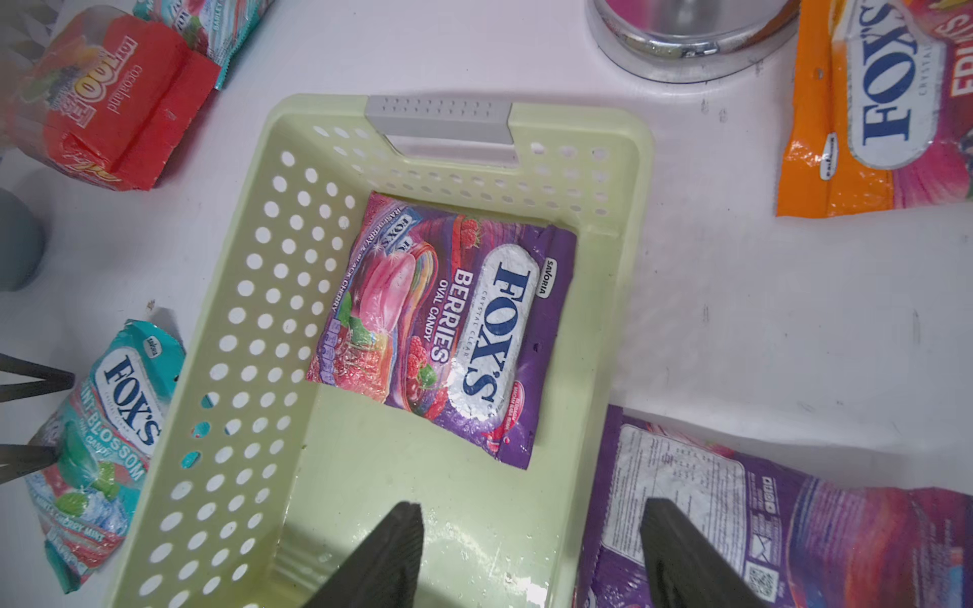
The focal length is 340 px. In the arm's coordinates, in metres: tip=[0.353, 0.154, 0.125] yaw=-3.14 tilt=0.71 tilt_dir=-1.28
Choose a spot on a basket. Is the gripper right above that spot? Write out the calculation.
Basket: pixel (285, 463)
Spot straight below the gripper: (565, 451)
Gap right in the picture ≈ -0.197 m
Gap up in the picture ≈ -0.016 m
Picture right, in the arm's axes = (cos(yaw), sin(yaw)) = (cos(-3.14), sin(-3.14)) = (-1.000, -0.002)
Picture up, in the arm's axes = (-sin(yaw), cos(yaw)) = (0.002, -1.000)
Move = gap right × picture right + gap up × picture up = -0.197 × (-1.000, -0.002) + (-0.016) × (0.002, -1.000) = (0.197, 0.016) m
Target = tip + move = (0.353, 0.154) + (0.197, 0.016) = (0.550, 0.170) m
Length of the move = √(0.197² + 0.016²) = 0.198 m
Lined up (within 0.02 m)? 0.198 ≥ 0.02, so no
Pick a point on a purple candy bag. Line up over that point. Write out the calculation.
Purple candy bag: pixel (441, 328)
Spot straight below the gripper: (565, 451)
Gap right in the picture ≈ -0.072 m
Gap up in the picture ≈ 0.067 m
Picture right, in the arm's axes = (cos(yaw), sin(yaw)) = (cos(-3.14), sin(-3.14)) = (-1.000, -0.002)
Picture up, in the arm's axes = (-sin(yaw), cos(yaw)) = (0.002, -1.000)
Move = gap right × picture right + gap up × picture up = -0.072 × (-1.000, -0.002) + 0.067 × (0.002, -1.000) = (0.072, -0.067) m
Target = tip + move = (0.353, 0.154) + (0.072, -0.067) = (0.425, 0.087) m
Length of the move = √(0.072² + (-0.067)²) = 0.098 m
Lined up already (within 0.02 m)? 0.098 ≥ 0.02, so no
